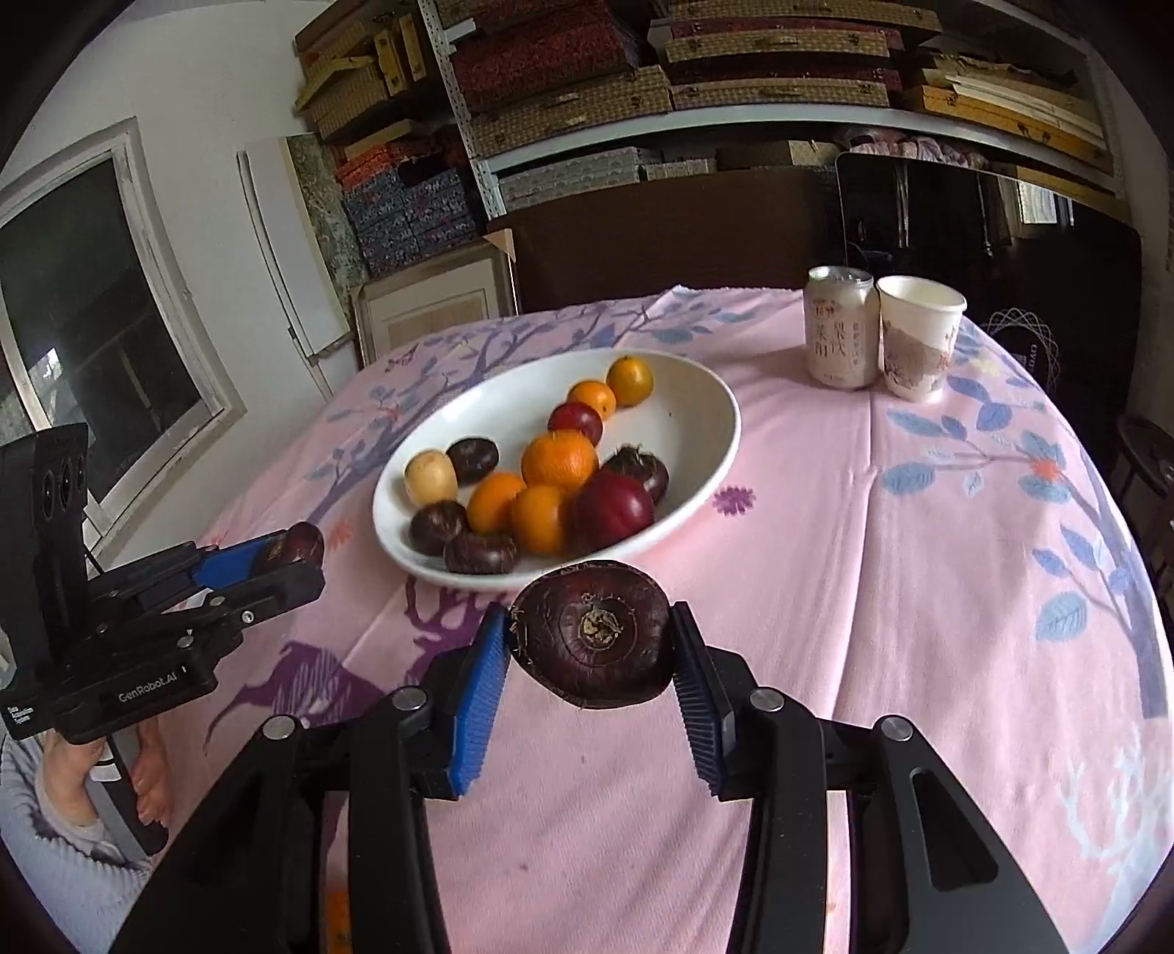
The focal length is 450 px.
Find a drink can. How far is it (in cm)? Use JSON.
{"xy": [841, 306], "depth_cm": 27.5}
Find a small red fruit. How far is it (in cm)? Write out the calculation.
Pixel: (572, 415)
Edge pixels: (552, 412), (602, 428)
Apparent size = √((602 - 552)² + (428 - 412)²) = 52 px
Real size ≈ 3.6 cm
Depth = focal length × real size / apparent size = 450 × 3.6 / 52 = 31.2 cm
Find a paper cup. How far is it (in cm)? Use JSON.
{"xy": [919, 310], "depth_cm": 23.0}
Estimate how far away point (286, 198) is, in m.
0.995
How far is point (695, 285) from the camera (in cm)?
103.1
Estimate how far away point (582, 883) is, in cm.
12.7
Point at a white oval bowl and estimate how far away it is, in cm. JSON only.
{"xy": [690, 422], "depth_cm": 31.3}
